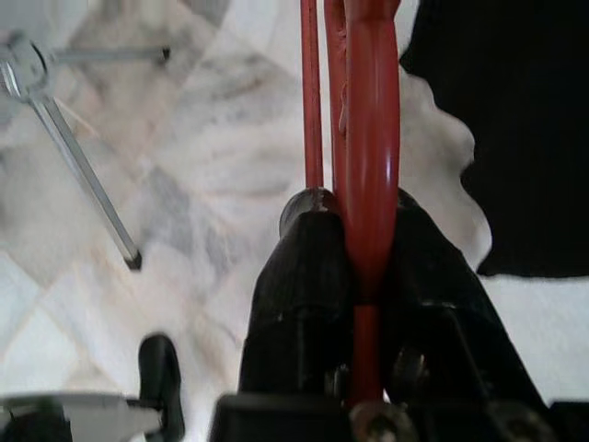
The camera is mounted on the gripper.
> Length of the straight line joining pixel <223, 347> and pixel <236, 255>? (in cm)
17.0 cm
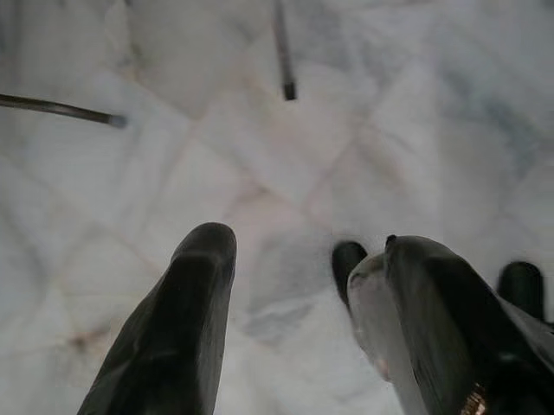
> Length of the straight line joining pixel <9, 153> and pixel <130, 321>? (in cm)
103.3 cm
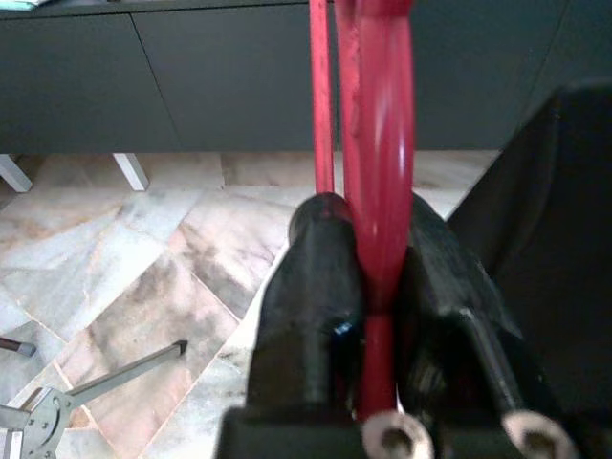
> Length of the straight line joining pixel <279, 197> and pixel <485, 199>? (in cm)
96.5 cm
